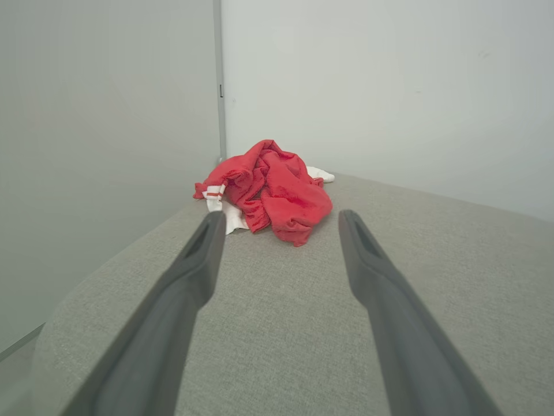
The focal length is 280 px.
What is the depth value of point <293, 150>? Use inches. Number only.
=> 32.9
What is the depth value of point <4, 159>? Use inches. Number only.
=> 17.8
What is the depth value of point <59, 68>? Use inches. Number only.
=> 19.0
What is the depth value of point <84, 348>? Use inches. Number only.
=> 10.2
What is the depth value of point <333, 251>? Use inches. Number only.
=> 13.1
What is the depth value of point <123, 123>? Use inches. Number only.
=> 24.1
